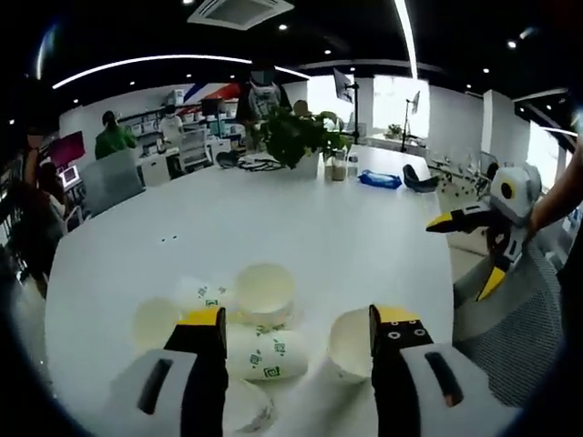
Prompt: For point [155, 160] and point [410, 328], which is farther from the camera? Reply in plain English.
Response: Point [155, 160] lies farther out.

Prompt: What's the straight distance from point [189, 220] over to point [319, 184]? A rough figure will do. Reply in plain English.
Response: It's about 47 cm.

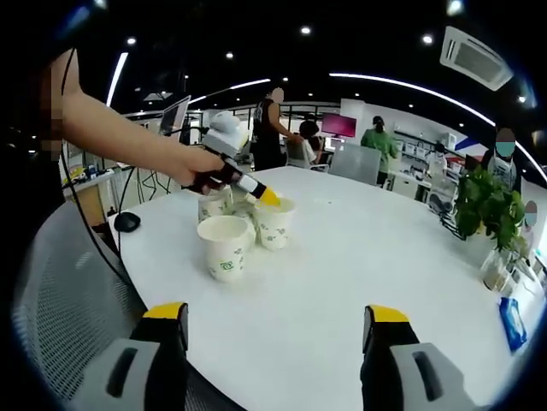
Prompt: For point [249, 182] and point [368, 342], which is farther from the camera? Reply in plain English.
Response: Point [249, 182] lies farther out.

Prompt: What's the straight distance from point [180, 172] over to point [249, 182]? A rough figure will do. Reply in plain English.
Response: It's about 11 cm.

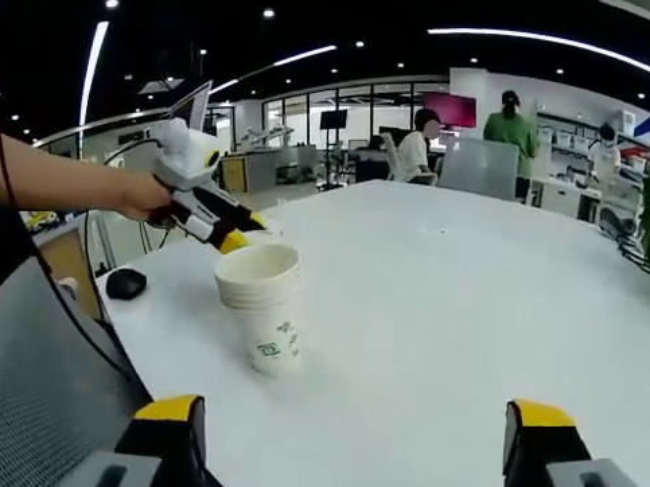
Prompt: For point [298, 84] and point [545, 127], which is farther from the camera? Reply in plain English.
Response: Point [298, 84] lies farther out.

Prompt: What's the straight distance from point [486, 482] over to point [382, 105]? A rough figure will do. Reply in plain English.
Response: It's about 583 cm.

